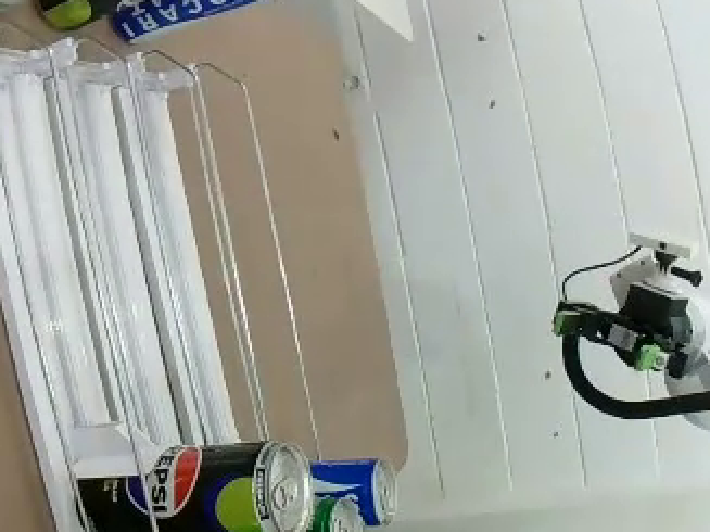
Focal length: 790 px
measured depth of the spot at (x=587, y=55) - 6.1 feet
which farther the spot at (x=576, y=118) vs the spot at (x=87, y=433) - the spot at (x=576, y=118)
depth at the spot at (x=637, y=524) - 6.0 feet
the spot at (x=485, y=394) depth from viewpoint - 6.5 feet
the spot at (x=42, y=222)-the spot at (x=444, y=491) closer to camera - the spot at (x=42, y=222)
